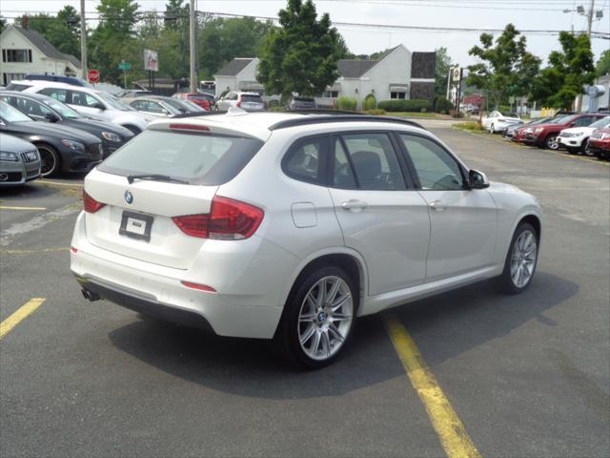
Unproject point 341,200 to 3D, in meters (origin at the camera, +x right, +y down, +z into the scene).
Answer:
(0.25, -0.19, 4.66)

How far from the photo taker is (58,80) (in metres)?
29.8

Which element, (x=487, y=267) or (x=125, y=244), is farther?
(x=487, y=267)

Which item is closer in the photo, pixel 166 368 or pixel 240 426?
pixel 240 426

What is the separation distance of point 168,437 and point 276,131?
6.69ft

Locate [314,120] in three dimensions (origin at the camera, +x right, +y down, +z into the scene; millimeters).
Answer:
(65, -772, 4906)

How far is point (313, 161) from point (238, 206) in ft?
2.55

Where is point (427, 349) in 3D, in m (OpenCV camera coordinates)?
(0.93, 0.91, 5.21)

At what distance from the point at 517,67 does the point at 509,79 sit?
1.44m

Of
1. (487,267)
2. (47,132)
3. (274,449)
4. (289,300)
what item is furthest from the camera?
(47,132)

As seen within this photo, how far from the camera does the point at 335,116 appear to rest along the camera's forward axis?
5.16 meters

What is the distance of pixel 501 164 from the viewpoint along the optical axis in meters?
23.2

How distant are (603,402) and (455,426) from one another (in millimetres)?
1135

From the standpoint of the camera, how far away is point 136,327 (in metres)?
5.41

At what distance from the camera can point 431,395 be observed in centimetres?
438

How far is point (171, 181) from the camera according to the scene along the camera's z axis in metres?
4.38

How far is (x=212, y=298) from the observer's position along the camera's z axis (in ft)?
13.5

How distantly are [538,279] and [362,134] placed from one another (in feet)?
11.4

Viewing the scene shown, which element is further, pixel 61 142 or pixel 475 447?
pixel 61 142

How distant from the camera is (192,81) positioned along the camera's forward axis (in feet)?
140

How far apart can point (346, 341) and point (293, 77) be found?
60605 mm

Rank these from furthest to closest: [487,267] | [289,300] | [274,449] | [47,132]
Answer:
[47,132] > [487,267] > [289,300] > [274,449]

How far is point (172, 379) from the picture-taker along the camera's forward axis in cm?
445
